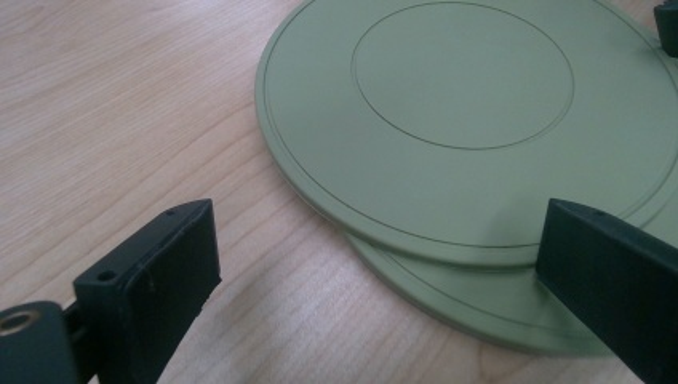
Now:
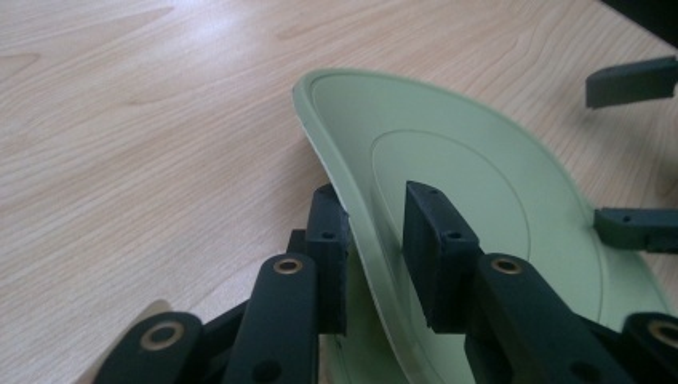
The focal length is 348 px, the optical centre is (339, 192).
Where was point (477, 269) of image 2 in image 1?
on the gripper
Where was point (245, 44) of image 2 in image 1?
out of view
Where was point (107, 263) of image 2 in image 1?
[130, 114]
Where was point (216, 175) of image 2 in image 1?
[220, 48]
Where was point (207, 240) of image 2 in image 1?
[210, 93]
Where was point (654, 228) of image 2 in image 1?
moved
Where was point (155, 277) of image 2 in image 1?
[166, 121]
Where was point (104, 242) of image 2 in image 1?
[128, 101]
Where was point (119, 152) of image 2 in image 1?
[142, 42]
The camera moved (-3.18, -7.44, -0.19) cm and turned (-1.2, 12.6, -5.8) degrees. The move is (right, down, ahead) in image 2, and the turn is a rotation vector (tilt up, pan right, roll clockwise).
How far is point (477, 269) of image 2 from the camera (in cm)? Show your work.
Match in image 1: it moves with the camera, so can't triangulate
Depth by eye: about 6.9 cm
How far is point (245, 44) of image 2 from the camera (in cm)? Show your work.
Match in image 1: out of view, so can't triangulate
Depth by eye: about 19.7 cm
